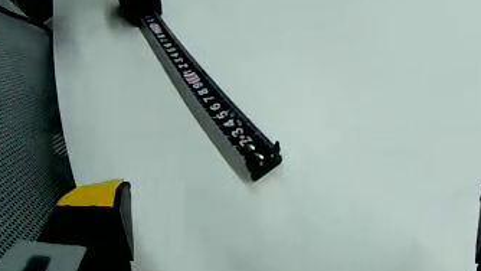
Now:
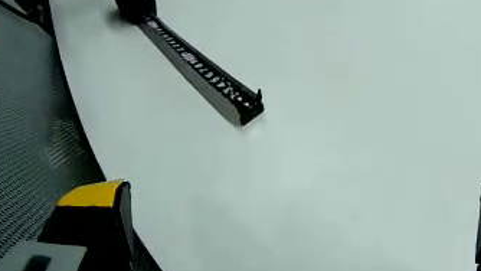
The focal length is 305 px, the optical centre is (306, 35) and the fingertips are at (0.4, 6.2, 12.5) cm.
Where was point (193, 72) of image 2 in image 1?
[194, 97]
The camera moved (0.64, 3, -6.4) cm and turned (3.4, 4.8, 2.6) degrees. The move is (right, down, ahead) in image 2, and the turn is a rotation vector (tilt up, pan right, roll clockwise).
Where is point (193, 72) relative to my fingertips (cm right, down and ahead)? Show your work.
In image 1: (194, 97)
Lens distortion: small
Without the rotation = (194, 97) rotated by (-3.4, -4.8, -2.6) degrees = (166, 125)
Disparity in y = 125 - 72 = 53 px
Pixels from centre = 125 - 35 = 90 px
Depth = (focal length · move down - pixels from centre · move ahead) / disparity = (305 · 3 - 90 · (-6.4)) / 53 = (915 - (-576)) / 53 = 1491 / 53 = 28.1 cm
Right of the camera ≈ -10.9 cm
Down from the camera ≈ 3.7 cm
Offset = (right, down, depth) - fingertips = (-10.9, 3.7, 28.1) - (0.4, 6.2, 12.5) = (-11.3, -2.5, 15.6) cm
If I closed now, would that point be between the fingertips? no
